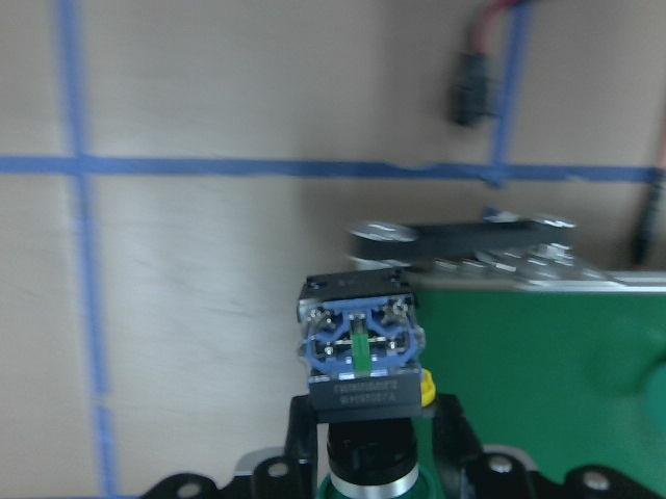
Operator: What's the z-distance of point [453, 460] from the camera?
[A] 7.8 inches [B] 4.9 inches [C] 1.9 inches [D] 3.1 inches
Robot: [B] 4.9 inches
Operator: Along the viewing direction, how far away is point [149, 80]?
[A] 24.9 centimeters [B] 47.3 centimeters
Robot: [A] 24.9 centimeters
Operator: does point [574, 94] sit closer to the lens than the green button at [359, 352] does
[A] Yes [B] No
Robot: [B] No
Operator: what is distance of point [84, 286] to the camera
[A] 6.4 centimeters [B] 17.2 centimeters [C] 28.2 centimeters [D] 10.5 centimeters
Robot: [C] 28.2 centimeters
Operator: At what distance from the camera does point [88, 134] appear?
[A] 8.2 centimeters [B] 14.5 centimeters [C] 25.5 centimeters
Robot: [C] 25.5 centimeters
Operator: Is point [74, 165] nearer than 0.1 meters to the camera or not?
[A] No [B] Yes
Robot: [A] No
